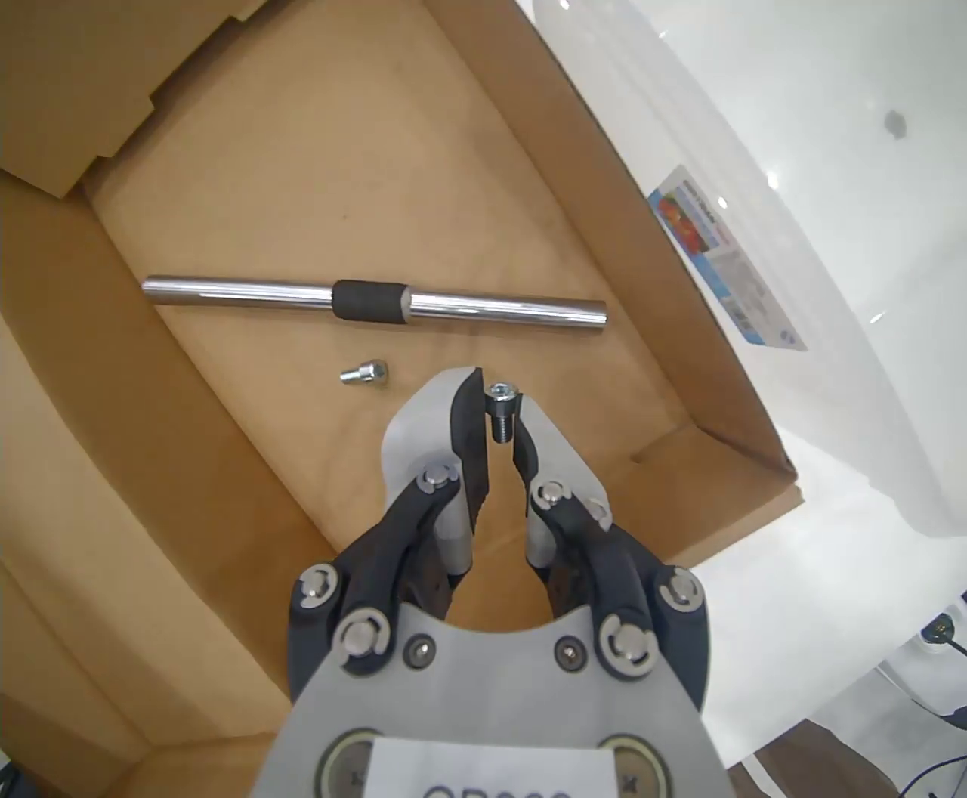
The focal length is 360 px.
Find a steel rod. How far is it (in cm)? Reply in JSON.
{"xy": [369, 301], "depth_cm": 16.0}
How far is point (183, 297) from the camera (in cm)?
17.1
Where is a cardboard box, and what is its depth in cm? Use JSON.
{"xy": [248, 189], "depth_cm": 16.6}
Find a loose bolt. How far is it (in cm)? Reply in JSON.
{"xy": [363, 373], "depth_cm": 17.0}
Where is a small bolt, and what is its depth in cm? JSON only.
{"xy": [502, 410], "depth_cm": 12.8}
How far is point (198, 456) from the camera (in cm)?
16.6
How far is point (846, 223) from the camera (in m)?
0.154
